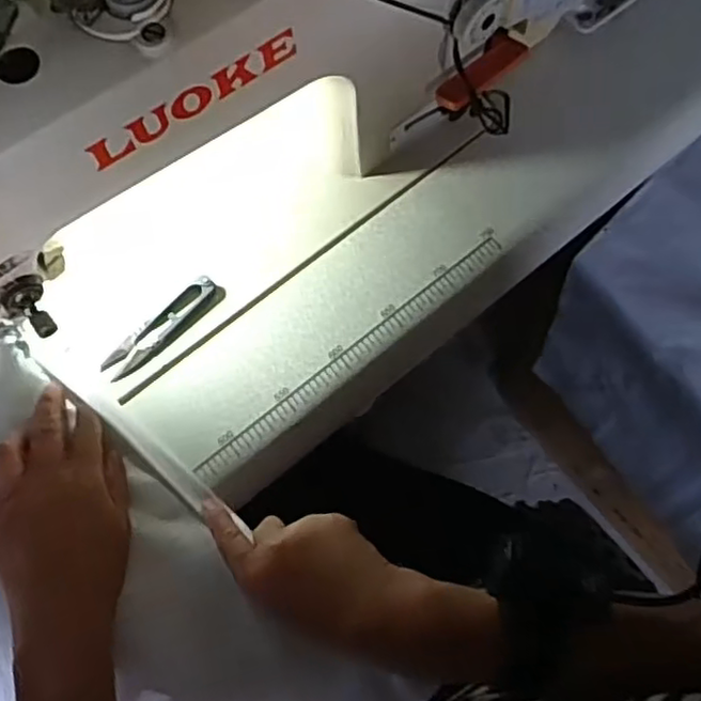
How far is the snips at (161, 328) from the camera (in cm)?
52.7
